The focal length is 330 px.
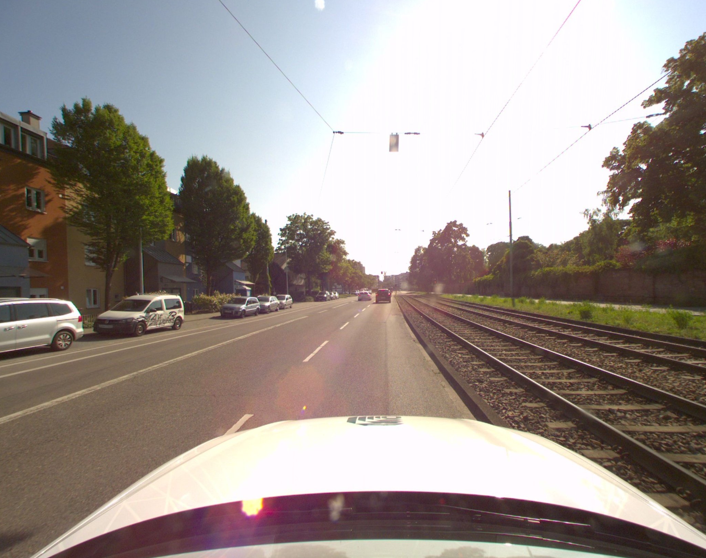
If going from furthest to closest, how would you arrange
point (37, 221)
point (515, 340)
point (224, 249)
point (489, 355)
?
point (224, 249), point (37, 221), point (515, 340), point (489, 355)

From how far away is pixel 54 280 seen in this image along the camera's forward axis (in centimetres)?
1988

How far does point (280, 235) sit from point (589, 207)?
47.8 metres

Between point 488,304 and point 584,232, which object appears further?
point 584,232

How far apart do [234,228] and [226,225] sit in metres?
1.04

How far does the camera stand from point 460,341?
9.25 metres

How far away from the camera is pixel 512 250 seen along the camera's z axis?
35840mm

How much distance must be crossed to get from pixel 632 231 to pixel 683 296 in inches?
240

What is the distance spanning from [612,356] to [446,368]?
3.80m

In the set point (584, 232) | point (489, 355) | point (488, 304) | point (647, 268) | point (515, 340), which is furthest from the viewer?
point (584, 232)

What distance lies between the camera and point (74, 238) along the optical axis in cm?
2122

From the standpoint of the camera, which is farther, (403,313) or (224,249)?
(224,249)

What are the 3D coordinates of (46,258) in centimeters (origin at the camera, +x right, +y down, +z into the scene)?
(-1710, -112, 1957)

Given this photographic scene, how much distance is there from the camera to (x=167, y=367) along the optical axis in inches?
275

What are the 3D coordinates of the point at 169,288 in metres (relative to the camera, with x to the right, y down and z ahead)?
(-13.71, 0.74, 25.68)

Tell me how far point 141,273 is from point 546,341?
1019 inches

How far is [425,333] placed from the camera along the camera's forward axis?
1108 centimetres

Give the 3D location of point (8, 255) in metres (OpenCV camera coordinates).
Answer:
(-15.08, -1.00, 15.42)

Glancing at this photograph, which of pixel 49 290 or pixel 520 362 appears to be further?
pixel 49 290

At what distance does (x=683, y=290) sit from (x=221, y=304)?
104ft

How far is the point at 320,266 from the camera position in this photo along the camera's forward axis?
5910 centimetres

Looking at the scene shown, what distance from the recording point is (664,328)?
883 centimetres

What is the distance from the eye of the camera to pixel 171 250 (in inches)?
1183
